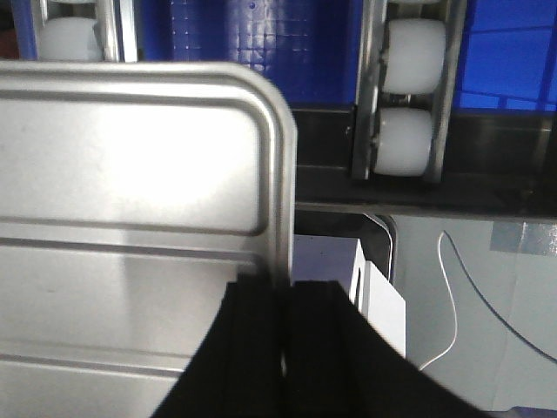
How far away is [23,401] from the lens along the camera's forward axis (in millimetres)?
164

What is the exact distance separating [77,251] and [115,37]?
0.425ft

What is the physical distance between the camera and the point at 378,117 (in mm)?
213

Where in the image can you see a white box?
(383,300)

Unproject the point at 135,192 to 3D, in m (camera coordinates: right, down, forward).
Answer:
(-0.039, -0.001, 0.117)

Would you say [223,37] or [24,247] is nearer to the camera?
[24,247]

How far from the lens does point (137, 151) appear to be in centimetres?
11.2

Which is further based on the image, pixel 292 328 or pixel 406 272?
pixel 406 272

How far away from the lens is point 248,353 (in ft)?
0.27

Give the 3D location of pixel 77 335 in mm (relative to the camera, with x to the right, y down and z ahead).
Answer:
(-68, 48, 147)

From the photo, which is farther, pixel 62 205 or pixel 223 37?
pixel 223 37

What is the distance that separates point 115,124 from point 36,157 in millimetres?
33

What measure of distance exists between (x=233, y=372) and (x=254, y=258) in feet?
0.14

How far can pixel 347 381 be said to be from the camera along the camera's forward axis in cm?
7.8

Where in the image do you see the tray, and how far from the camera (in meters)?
(131, 156), 0.113 meters

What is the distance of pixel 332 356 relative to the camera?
0.09 m

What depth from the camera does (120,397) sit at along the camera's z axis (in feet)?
0.50

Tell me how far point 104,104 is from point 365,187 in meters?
0.15

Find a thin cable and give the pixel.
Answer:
[451,295]

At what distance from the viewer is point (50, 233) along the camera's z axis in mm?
137
